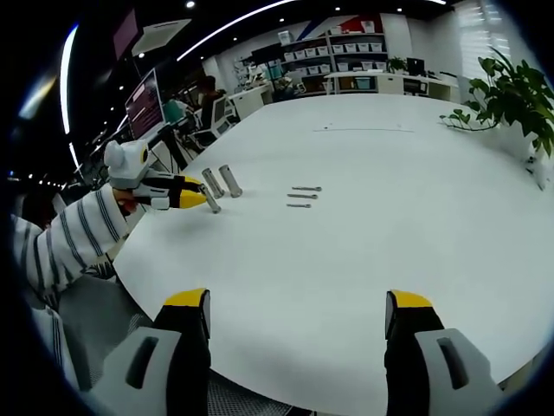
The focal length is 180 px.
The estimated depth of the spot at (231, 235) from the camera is 278 mm.
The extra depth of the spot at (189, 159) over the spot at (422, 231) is 1818 mm.
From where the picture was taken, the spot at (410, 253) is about 179 mm away.
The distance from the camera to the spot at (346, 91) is 3838 mm.
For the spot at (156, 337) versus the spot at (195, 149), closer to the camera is the spot at (156, 337).
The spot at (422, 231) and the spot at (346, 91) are 4994 mm apart.
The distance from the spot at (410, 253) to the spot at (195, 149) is 2418 mm.
